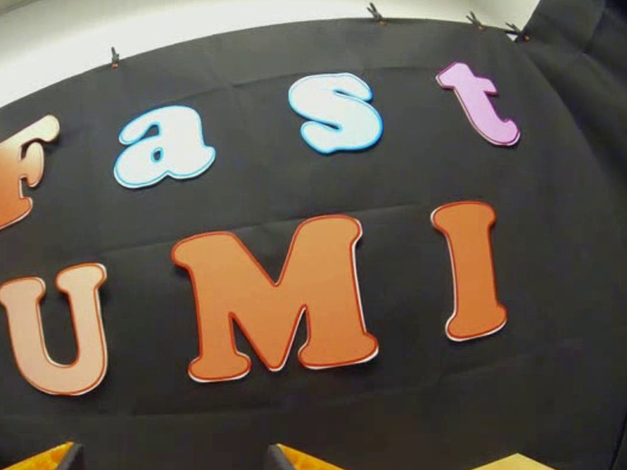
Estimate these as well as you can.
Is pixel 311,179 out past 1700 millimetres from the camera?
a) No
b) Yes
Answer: a)
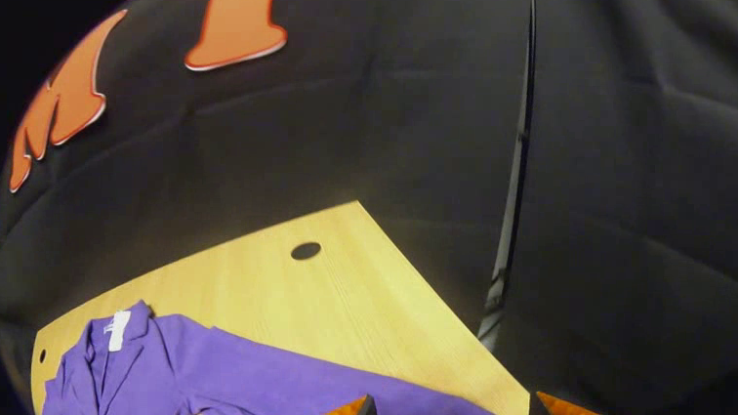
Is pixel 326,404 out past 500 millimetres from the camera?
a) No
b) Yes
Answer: a)
